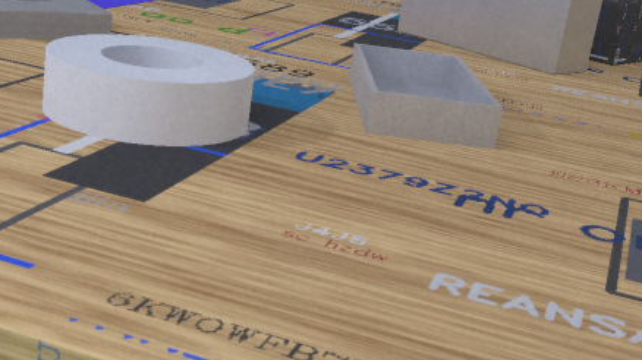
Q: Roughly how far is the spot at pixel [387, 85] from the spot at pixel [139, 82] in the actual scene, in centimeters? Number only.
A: 14.4
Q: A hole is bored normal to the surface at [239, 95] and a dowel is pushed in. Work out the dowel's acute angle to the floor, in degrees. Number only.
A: 0
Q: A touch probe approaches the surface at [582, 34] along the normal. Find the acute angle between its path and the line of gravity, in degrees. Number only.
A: 90
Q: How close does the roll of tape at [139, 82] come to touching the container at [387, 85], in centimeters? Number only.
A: 4.0
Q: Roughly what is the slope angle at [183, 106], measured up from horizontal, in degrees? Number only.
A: 90
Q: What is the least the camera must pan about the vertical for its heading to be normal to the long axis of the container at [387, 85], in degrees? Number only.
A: 88
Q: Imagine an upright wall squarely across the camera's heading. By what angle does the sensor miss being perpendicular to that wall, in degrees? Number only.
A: 72
